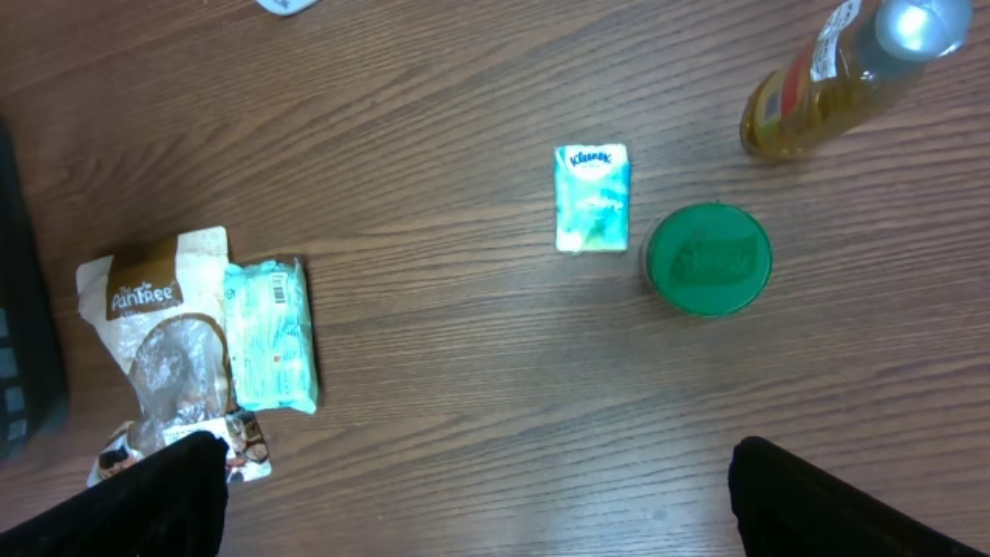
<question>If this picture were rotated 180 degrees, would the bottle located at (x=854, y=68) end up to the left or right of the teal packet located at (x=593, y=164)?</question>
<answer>Left.</answer>
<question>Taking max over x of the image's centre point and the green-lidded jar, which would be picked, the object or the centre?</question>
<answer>The object.</answer>
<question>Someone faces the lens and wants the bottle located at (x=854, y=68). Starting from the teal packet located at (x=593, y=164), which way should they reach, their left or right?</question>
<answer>Left.</answer>
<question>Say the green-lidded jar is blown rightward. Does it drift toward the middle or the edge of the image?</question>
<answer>The edge.</answer>
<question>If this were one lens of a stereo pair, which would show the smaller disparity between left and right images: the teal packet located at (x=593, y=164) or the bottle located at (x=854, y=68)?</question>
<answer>The teal packet.</answer>
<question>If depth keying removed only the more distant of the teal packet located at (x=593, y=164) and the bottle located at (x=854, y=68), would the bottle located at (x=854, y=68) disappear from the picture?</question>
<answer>No.</answer>
